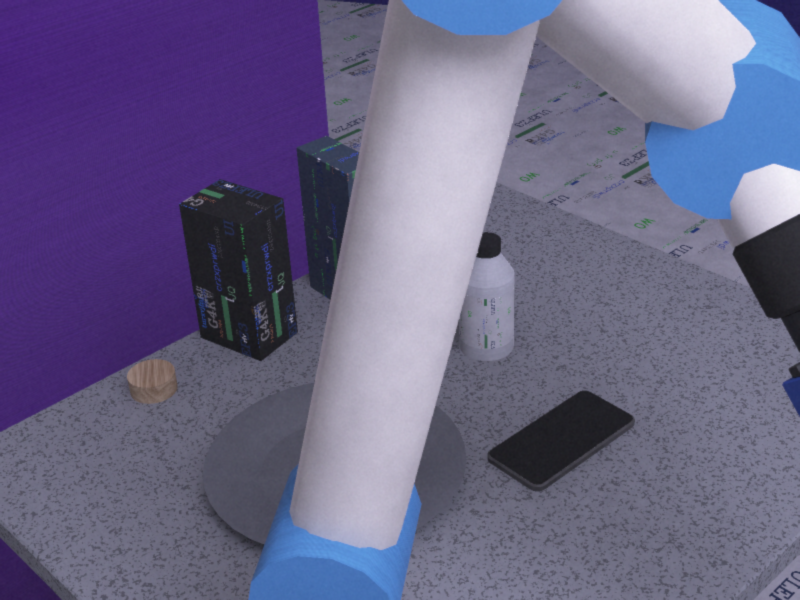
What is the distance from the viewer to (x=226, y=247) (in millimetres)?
1210

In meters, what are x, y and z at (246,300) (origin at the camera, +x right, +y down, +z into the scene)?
(-0.156, 0.001, 1.232)

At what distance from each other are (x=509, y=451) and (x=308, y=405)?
0.674 ft

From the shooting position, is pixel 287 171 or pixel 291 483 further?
pixel 287 171

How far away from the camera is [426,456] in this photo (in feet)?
3.665

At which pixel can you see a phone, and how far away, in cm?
(560,440), 112.9 cm

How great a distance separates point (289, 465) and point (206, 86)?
27.48 inches

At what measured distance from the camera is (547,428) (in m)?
1.144

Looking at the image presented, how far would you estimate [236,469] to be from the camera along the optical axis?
3.645 ft

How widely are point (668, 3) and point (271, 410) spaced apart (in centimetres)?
71.1

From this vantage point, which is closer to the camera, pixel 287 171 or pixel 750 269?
pixel 750 269

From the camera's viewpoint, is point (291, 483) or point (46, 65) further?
point (46, 65)

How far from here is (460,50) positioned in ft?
1.722

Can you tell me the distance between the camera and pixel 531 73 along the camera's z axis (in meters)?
3.674

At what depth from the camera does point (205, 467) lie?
110.8 cm

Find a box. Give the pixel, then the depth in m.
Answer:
(240, 268), 1.213 m

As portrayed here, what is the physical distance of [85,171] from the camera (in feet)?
5.098

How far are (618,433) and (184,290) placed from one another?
31.95 inches

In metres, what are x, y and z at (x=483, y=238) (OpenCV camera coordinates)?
(0.083, -0.061, 1.208)
